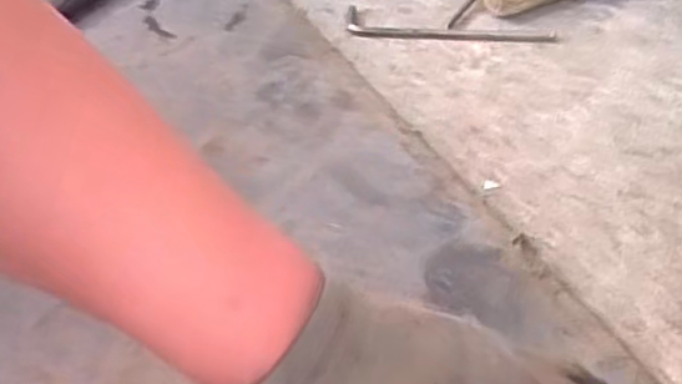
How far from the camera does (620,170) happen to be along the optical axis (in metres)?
0.68

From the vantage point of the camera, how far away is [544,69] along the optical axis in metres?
0.76

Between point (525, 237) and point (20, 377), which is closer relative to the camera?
point (20, 377)

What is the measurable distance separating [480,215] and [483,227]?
13mm

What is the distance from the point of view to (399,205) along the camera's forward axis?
2.124ft

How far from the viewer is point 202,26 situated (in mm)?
815

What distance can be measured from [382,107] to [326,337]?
1.526 ft

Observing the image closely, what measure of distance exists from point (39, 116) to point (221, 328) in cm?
9.3

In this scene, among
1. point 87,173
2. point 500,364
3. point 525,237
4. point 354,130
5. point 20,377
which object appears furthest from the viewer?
point 354,130

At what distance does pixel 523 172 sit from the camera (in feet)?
2.22

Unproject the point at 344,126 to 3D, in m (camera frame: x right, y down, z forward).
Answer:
(0.003, -0.058, 0.708)

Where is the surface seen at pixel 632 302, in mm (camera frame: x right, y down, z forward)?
(213, 81, 591)

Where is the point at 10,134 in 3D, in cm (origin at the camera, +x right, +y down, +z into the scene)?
(-10.3, -1.8, 24.6)

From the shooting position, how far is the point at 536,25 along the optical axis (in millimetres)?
801

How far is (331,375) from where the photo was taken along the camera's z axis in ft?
0.92

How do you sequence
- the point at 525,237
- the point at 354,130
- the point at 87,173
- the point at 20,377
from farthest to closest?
the point at 354,130
the point at 525,237
the point at 20,377
the point at 87,173

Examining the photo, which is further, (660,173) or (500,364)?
(660,173)

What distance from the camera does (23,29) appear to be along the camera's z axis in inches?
10.03

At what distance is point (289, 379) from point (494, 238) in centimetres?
36.9

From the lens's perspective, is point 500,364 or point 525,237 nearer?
point 500,364

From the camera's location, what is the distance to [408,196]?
2.138 feet

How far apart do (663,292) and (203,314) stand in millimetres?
430

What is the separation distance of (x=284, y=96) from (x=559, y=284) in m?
0.30
